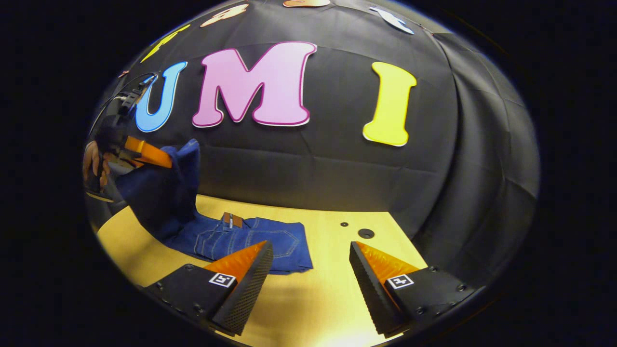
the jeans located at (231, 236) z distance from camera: 13.7 in
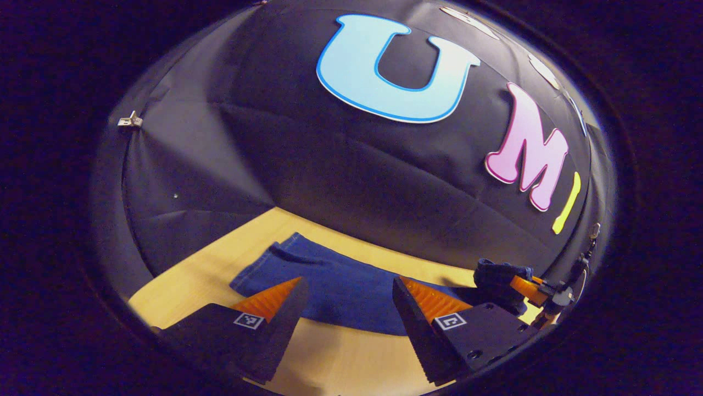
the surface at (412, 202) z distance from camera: 14.7 in
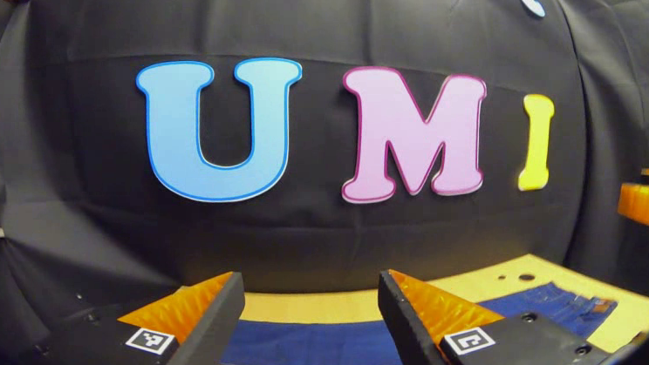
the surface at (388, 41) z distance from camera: 19.4 in
